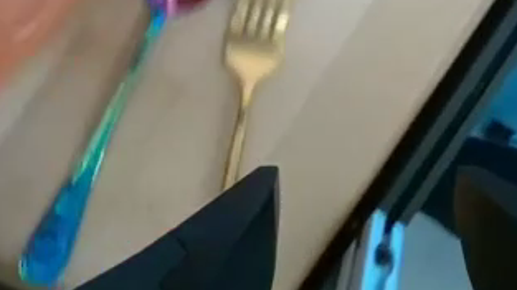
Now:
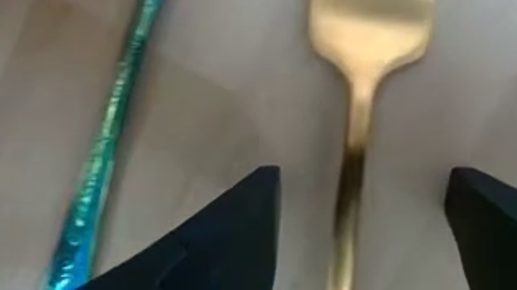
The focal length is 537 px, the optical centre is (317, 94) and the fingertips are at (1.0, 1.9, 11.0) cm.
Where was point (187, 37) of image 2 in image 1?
[164, 56]
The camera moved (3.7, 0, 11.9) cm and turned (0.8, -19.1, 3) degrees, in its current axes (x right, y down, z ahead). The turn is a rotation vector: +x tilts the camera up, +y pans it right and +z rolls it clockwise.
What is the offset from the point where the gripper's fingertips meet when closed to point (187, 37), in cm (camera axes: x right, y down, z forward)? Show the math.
In image 1: (164, 56)
Lens distortion: small
Without the rotation = (164, 56) rotated by (-0.8, 19.1, -3) degrees = (345, 68)
Parallax in x = 345 - 187 = 158 px
Pixels from centre = 345 - 317 = 28 px
Depth = (focal length · move right - pixels from centre · move ahead) / parallax = (537 · 3.7 - 28 · 11.9) / 158 = (1986.9 - 333.2) / 158 = 1653.7 / 158 = 10.5 cm
Right of the camera = (x - centre x) · depth / focal length = (187 - 317) · 10.5 / 537 = -2.5 cm
Down from the camera = (y - centre y) · depth / focal length = (37 - 94) · 10.5 / 537 = -1.1 cm
From the fingertips = (right, down, depth) - fingertips = (-2.5, -1.1, 10.5) - (1.0, 1.9, 11.0) = (-3.5, -3.0, -0.5) cm
Between the fingers? no
